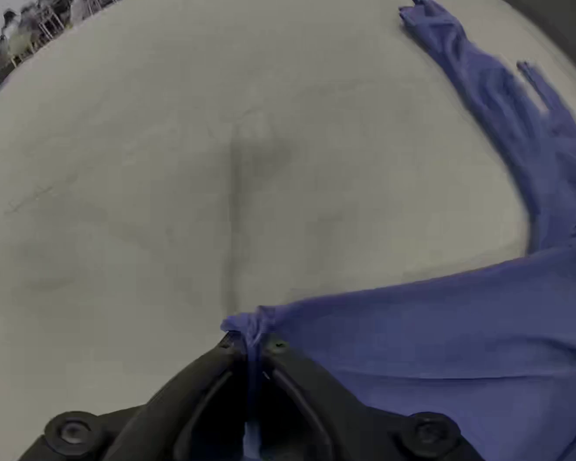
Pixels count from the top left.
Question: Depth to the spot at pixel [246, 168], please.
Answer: 16.5cm

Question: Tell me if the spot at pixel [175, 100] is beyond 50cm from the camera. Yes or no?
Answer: no

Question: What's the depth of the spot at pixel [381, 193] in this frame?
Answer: 15.8cm

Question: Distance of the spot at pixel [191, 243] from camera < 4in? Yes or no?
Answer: no

